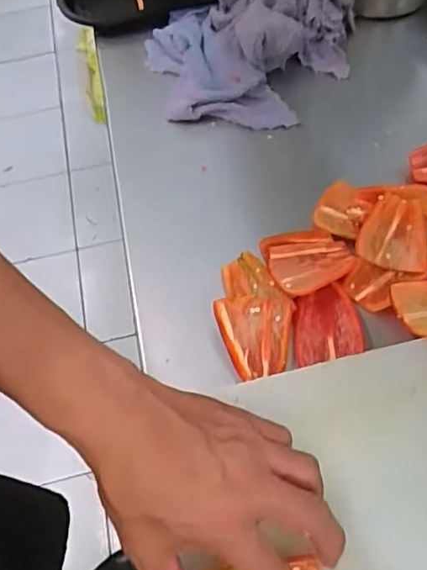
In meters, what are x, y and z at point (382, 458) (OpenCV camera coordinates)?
(0.115, 0.118, 0.386)

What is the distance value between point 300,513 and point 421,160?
348 millimetres

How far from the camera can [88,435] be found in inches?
12.32

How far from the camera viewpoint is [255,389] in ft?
1.36

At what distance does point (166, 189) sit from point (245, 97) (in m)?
0.16

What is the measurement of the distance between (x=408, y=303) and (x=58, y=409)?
275mm

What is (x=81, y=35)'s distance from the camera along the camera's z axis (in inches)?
39.47

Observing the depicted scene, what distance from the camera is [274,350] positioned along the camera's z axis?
0.45 metres

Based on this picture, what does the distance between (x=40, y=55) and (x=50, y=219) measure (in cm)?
68.8

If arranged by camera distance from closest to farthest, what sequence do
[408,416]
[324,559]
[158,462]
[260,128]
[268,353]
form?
[158,462], [324,559], [408,416], [268,353], [260,128]

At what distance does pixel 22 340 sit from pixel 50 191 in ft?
5.06

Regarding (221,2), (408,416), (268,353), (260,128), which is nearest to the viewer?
(408,416)

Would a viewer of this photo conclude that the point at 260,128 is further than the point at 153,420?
Yes

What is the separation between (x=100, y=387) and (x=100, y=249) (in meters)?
1.26

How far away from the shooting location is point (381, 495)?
0.38m

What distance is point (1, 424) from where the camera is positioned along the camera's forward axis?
1.30 m

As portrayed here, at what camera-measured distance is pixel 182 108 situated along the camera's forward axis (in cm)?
58.4

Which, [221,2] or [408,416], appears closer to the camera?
[408,416]

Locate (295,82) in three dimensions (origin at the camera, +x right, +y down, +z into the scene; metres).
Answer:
(0.093, -0.230, 0.618)

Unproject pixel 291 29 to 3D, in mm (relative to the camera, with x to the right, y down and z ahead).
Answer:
(85, -280, 589)

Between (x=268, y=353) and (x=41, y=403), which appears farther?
(x=268, y=353)

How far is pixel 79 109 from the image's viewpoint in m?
1.76

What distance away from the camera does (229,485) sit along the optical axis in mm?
308
